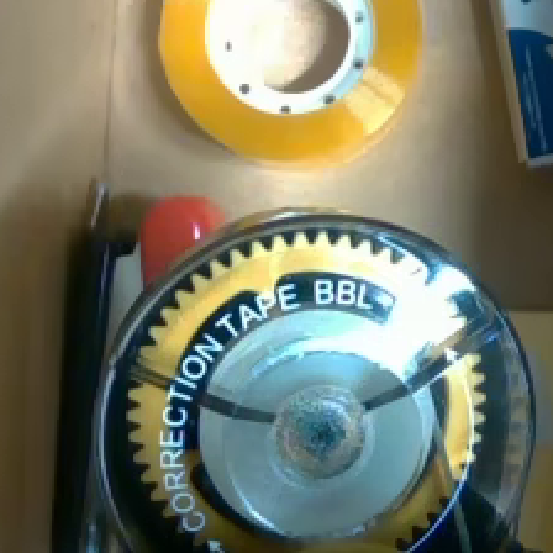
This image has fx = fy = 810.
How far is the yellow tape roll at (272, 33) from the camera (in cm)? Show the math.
True span: about 5.5 cm
Endpoints: (161, 33), (420, 33)
Span in pixels = 420 - 161 = 259 px
Depth = focal length * true span / span in pixels = 810 * 5.5 / 259 = 17.2 cm
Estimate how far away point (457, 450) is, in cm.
8.4
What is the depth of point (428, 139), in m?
0.185
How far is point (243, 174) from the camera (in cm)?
18.9
